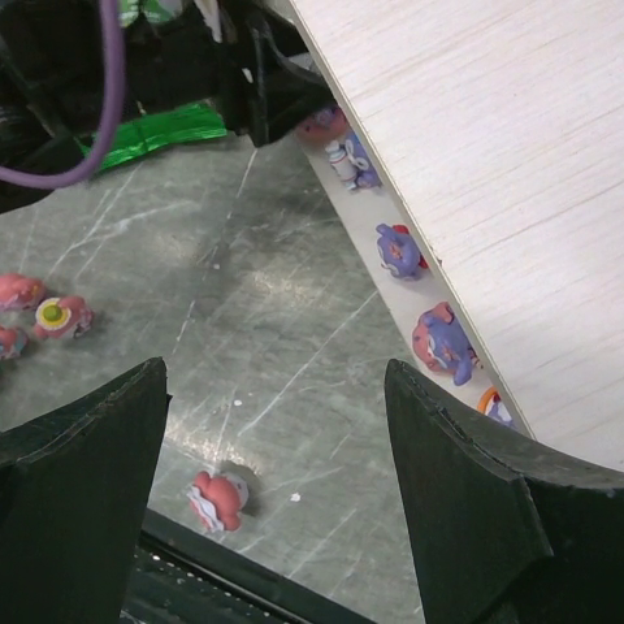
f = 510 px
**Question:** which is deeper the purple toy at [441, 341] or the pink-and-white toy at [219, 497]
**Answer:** The pink-and-white toy.

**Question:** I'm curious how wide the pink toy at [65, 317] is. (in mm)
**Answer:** Approx. 40 mm.

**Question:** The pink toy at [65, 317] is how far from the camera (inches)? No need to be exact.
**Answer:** Approx. 20 in.

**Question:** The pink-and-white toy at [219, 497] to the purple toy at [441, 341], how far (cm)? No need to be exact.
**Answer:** Approx. 24 cm.

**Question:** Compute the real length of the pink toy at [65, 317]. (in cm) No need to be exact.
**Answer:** Approx. 6 cm.

